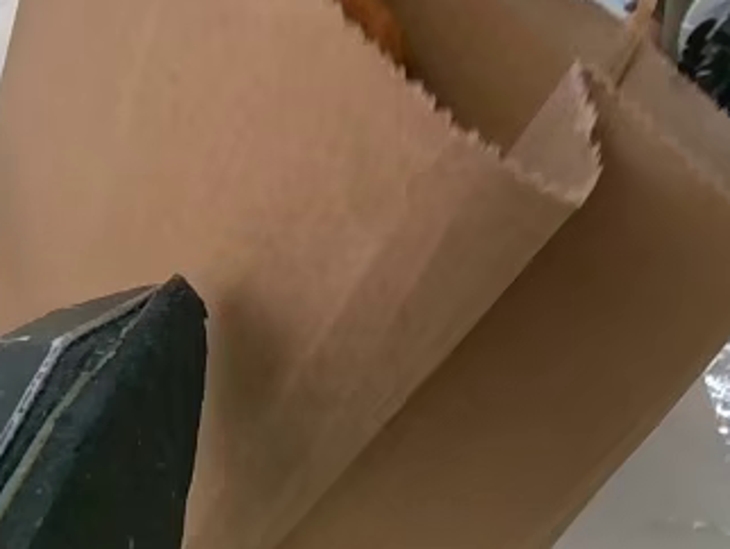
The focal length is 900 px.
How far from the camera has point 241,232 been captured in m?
0.101

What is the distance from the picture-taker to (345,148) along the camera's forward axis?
0.085 meters

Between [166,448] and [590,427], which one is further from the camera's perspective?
[590,427]

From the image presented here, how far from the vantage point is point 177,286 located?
8.4 cm

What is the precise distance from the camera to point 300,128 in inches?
3.58

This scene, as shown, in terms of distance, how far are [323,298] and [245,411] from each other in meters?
0.016

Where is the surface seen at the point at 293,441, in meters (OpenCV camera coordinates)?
(-0.007, 0.017, 0.095)

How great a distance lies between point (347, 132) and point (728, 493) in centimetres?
29.8

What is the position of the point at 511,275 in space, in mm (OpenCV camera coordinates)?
(14, 0, 84)

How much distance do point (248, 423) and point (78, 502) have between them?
33 mm

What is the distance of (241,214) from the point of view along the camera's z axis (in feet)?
0.332

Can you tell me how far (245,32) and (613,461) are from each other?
71 millimetres

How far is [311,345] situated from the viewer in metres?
0.092

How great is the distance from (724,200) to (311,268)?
0.146ft

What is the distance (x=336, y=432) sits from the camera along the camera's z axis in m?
0.095

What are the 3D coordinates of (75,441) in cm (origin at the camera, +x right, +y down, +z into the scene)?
(-2.0, 1.2, 6.5)

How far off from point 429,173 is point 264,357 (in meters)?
0.031

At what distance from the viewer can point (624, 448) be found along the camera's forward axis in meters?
0.115

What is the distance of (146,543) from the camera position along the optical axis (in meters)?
0.079
